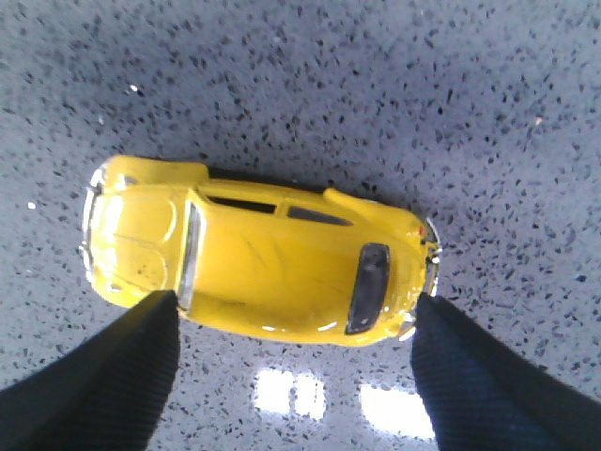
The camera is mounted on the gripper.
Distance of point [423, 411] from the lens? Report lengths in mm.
around 169 mm
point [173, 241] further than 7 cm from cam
yes
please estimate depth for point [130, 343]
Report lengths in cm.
around 8.8 cm
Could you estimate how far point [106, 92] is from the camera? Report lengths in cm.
around 15.6 cm
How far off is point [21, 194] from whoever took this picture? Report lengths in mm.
around 163 mm
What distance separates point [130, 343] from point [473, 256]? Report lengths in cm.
around 11.7 cm
